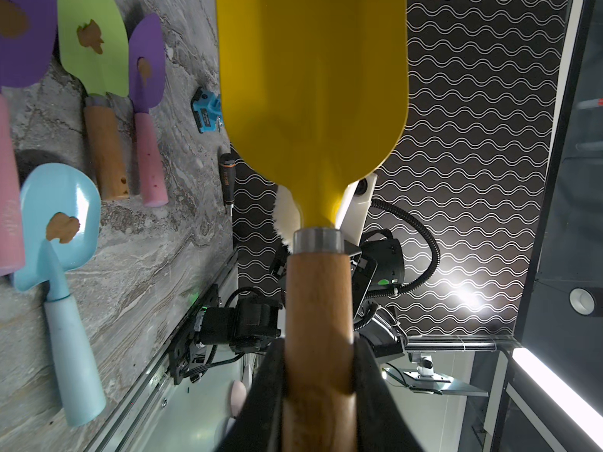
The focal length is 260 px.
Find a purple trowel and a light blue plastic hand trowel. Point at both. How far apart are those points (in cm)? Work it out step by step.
Purple trowel: pixel (146, 39), depth ≈ 30.7 cm
Light blue plastic hand trowel: pixel (61, 196), depth ≈ 21.0 cm
Offset across the image ≈ 17.9 cm
Depth offset = 30.7 − 21.0 = 9.7 cm
Straight-line distance = √(offset across the image² + depth offset²) = √(17.9² + 9.7²) = 20.4 cm
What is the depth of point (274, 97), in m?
0.096
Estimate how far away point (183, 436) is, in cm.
46.7
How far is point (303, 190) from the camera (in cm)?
9.6
